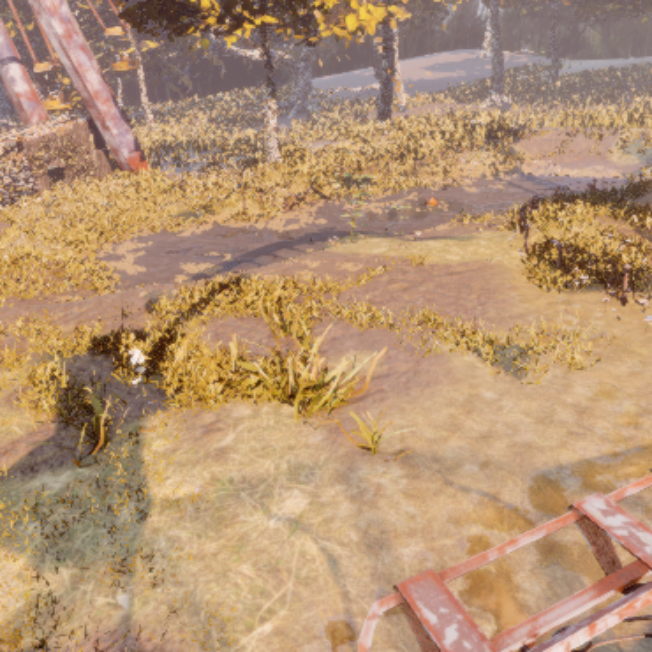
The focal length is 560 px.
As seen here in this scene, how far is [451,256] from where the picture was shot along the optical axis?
16.4 metres

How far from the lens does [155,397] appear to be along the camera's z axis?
10.2 m

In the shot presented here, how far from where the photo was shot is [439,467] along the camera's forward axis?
819 centimetres

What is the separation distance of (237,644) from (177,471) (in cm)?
284

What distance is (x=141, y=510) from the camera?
295 inches

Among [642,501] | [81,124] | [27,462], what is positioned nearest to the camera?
[642,501]

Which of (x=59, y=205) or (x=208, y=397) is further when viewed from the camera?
(x=59, y=205)

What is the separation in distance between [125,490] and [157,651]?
232 cm

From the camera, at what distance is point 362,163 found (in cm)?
3143

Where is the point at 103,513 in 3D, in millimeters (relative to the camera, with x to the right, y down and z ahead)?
(-2861, 2333, 7626)

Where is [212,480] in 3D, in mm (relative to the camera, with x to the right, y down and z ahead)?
(-1568, 2048, 8129)

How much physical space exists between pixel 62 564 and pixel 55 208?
23.6m

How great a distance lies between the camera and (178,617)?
20.2 feet

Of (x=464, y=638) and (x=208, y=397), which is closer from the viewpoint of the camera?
(x=464, y=638)

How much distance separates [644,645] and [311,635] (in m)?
3.17

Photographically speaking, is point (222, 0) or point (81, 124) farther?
point (81, 124)

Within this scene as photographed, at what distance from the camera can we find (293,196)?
86.4ft

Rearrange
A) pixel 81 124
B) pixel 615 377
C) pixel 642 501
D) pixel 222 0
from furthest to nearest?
pixel 81 124 → pixel 222 0 → pixel 615 377 → pixel 642 501

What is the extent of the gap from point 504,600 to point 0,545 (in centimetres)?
589

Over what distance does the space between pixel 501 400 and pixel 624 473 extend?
2.13 metres

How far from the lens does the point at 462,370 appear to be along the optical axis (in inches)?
413

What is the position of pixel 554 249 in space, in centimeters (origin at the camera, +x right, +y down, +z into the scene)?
(624, -218, 1534)

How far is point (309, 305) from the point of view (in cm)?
1285
